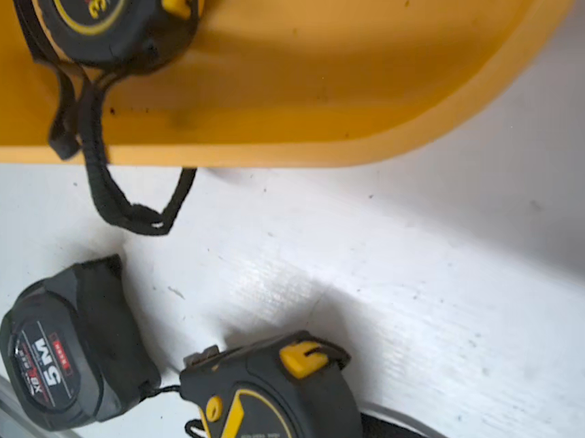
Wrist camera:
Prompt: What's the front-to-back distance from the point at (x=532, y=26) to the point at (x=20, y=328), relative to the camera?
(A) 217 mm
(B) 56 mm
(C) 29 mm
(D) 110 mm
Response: (D) 110 mm

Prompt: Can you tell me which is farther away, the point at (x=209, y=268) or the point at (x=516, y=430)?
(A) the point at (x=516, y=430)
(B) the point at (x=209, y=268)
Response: (B) the point at (x=209, y=268)

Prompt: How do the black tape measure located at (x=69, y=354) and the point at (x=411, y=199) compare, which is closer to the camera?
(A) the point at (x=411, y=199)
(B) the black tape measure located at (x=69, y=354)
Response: (A) the point at (x=411, y=199)

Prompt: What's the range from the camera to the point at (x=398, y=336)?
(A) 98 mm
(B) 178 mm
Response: (B) 178 mm

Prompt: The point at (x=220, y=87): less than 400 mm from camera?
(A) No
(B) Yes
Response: (B) Yes

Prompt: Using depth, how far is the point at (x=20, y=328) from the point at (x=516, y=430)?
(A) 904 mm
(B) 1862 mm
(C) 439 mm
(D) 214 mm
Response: (D) 214 mm

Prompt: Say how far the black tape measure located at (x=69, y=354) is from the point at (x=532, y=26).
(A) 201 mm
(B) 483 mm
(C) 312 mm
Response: (A) 201 mm

